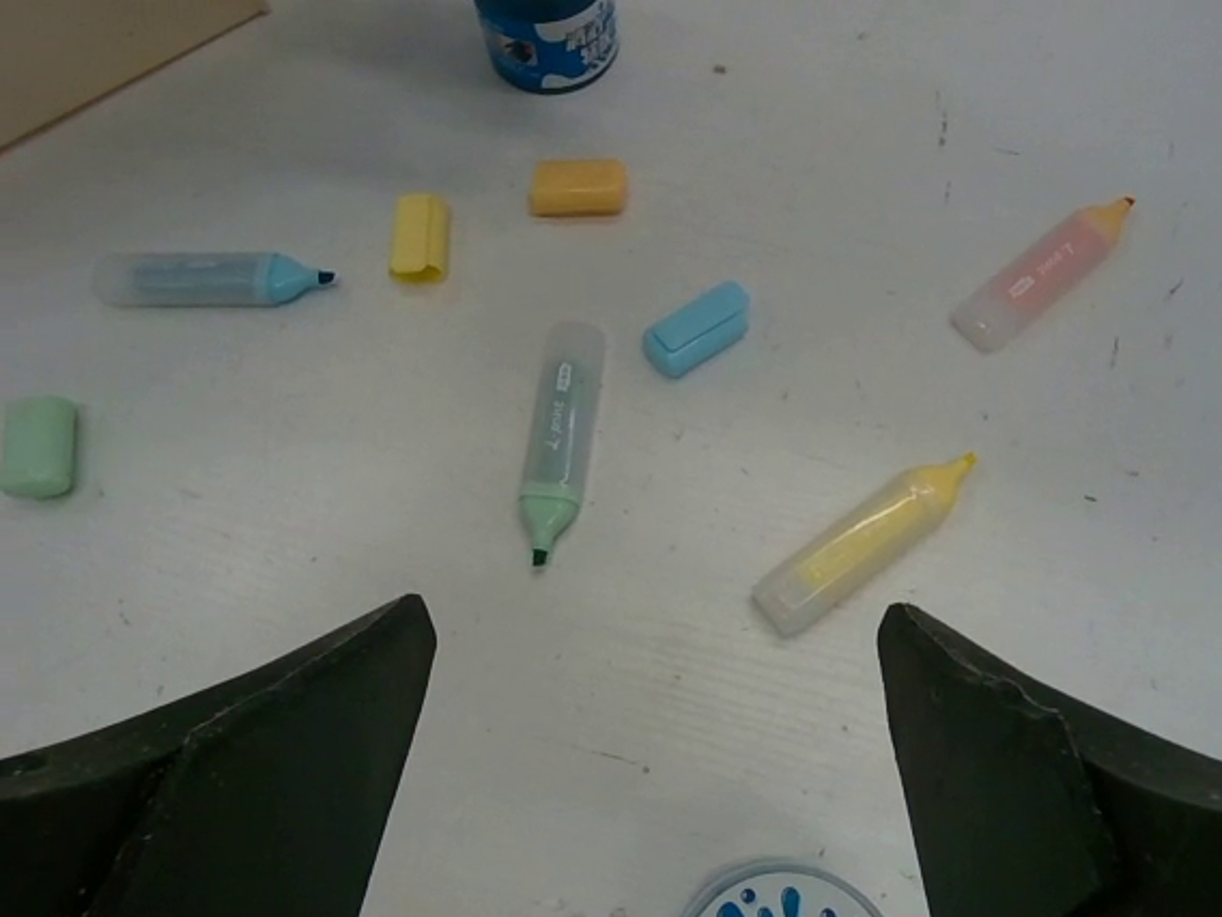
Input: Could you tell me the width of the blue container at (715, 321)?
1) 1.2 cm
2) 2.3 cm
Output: 2
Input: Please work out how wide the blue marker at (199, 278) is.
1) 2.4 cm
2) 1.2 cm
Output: 1
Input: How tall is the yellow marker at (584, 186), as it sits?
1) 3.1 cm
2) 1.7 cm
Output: 2
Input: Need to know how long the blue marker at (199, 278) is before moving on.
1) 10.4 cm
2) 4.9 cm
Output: 1
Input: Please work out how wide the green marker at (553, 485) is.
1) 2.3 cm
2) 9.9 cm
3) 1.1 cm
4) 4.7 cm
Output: 1
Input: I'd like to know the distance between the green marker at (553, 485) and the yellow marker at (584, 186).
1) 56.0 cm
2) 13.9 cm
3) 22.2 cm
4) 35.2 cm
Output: 2
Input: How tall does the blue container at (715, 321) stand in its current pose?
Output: 1.6 cm
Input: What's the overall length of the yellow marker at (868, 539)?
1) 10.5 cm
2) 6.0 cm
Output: 1
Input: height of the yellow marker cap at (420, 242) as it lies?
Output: 1.6 cm
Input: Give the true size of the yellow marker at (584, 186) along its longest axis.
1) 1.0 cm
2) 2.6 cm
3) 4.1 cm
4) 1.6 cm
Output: 3
